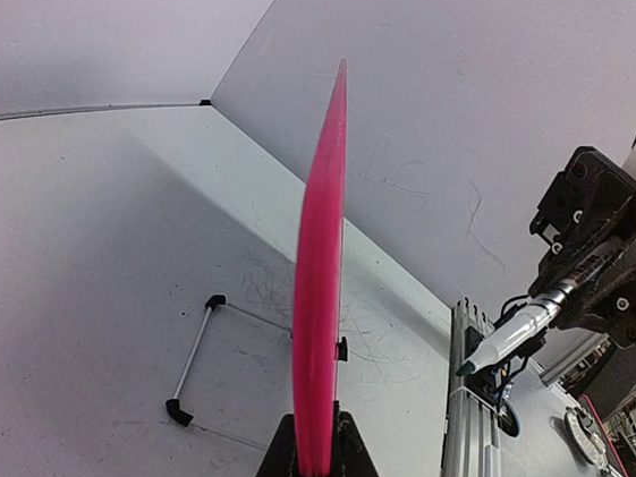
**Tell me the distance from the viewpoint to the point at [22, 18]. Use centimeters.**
It's 32.9 centimeters away.

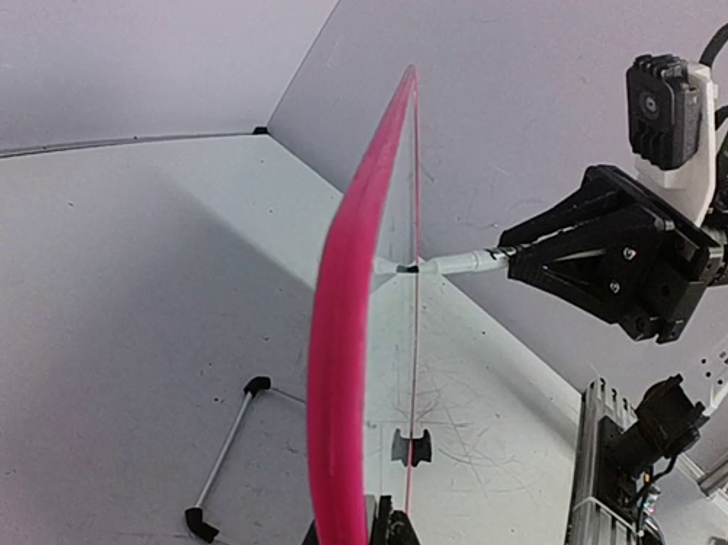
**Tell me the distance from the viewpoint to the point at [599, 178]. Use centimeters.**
It's 25.4 centimeters away.

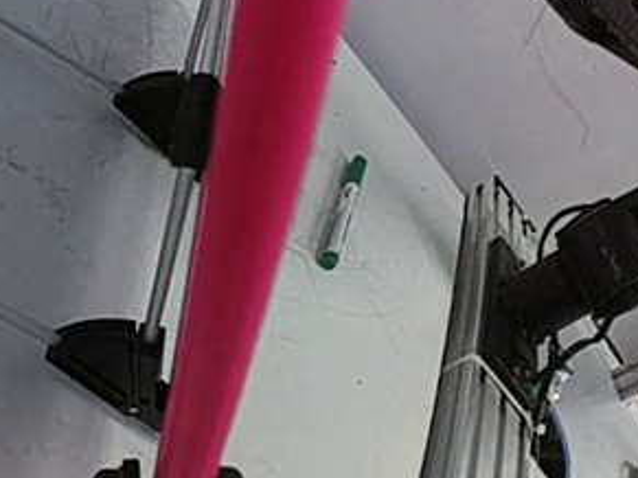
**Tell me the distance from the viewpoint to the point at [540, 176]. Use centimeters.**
It's 77.8 centimeters away.

